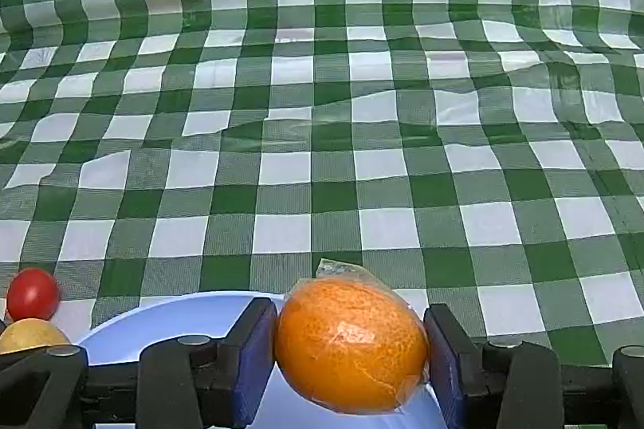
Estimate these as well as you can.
(1) How wide is the orange fruit at x=349, y=347 where the fingers would close on it?
Solution: 3.4 centimetres
(2) Checking: how far is the red tomato at x=35, y=293 from my camera right now?
Solution: 29.3 centimetres
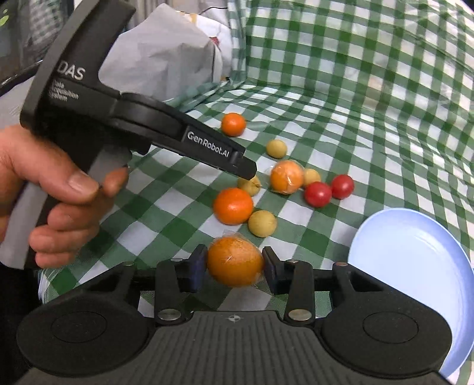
(3) Checking: how far is the red tomato at x=343, y=183 from my camera right now?
Solution: 27.6 centimetres
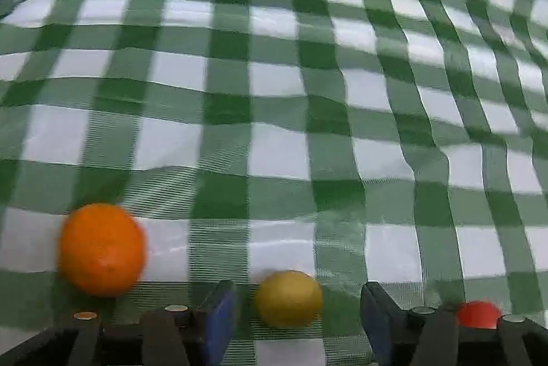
(4) Checking: how far is the orange fruit at x=103, y=241 from my camera right now?
Solution: 15.0 centimetres
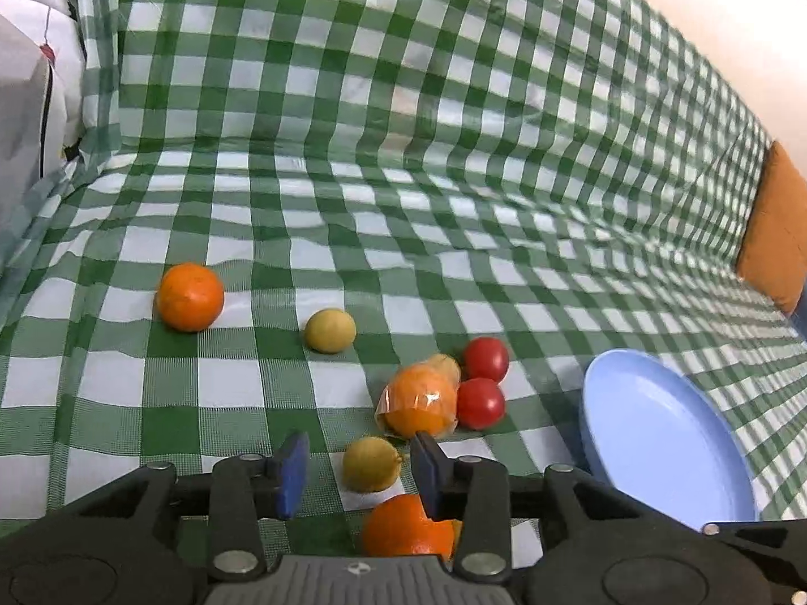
(5) Checking: how far is the orange fruit at x=189, y=293 from my camera right now?
Solution: 21.3 centimetres
